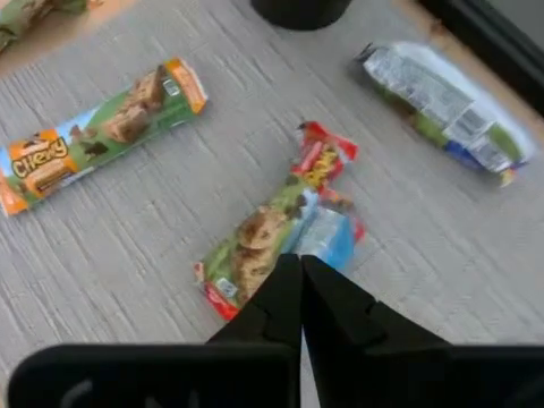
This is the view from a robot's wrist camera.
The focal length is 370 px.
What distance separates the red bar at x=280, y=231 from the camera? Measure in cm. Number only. 20.2
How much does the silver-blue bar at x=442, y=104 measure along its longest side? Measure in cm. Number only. 12.6
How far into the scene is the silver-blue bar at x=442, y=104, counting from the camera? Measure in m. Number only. 0.235
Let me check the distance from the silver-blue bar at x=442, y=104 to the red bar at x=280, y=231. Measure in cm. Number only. 13.6
